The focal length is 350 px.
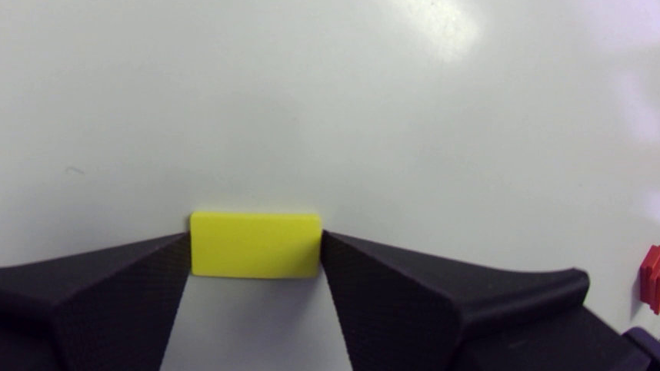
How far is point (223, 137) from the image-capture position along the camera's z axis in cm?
10.6

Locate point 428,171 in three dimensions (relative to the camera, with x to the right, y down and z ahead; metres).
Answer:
(0.035, -0.004, 0.120)

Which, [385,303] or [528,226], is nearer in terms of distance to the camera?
[385,303]

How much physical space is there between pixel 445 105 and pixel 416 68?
0.017m

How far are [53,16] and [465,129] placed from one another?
15.8 cm

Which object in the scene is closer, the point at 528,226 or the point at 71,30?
the point at 71,30

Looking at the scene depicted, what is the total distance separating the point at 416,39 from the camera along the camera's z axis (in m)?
0.112

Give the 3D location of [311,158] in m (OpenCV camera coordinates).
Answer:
(-0.006, -0.009, 0.112)

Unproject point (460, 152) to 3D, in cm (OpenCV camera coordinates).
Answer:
(4.8, -1.1, 12.2)

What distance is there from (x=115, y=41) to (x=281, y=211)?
0.081m

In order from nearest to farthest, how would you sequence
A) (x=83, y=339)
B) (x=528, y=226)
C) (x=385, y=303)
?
(x=83, y=339) → (x=385, y=303) → (x=528, y=226)

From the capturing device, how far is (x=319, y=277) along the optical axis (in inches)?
4.71

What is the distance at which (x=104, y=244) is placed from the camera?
104 millimetres

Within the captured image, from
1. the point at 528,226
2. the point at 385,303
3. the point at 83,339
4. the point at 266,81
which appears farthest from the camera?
the point at 528,226

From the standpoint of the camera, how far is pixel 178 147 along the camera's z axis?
0.104 meters

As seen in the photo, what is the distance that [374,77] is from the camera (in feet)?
0.366

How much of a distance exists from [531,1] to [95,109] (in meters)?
0.180

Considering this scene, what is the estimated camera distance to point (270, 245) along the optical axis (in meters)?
0.116

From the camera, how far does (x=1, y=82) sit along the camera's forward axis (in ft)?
0.281

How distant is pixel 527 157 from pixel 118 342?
0.151m

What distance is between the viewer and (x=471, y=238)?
12.8 cm

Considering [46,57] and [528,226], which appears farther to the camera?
[528,226]

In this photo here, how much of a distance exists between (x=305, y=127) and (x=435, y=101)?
0.047 m
